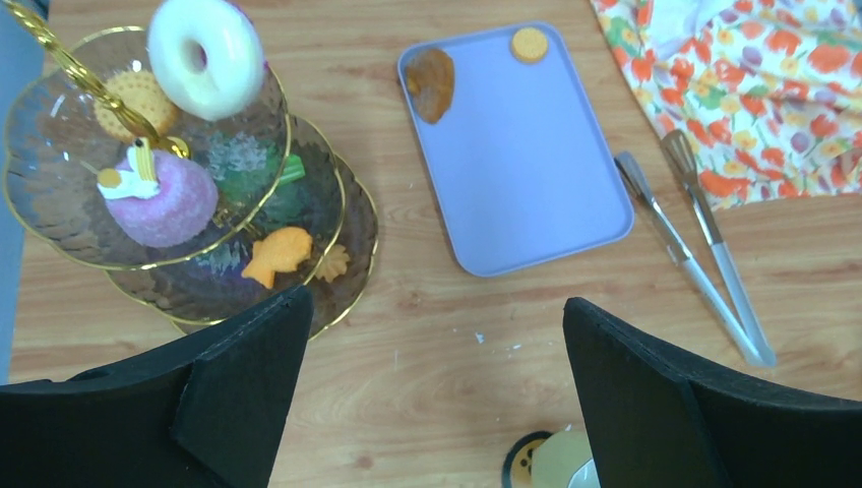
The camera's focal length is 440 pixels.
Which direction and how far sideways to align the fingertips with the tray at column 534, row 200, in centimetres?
right 10.8 centimetres
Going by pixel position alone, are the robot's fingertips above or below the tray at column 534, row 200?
below
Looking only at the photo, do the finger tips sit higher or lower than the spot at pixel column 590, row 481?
higher
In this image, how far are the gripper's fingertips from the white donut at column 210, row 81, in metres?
0.198 metres
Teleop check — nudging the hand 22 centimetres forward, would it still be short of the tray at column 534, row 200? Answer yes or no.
yes
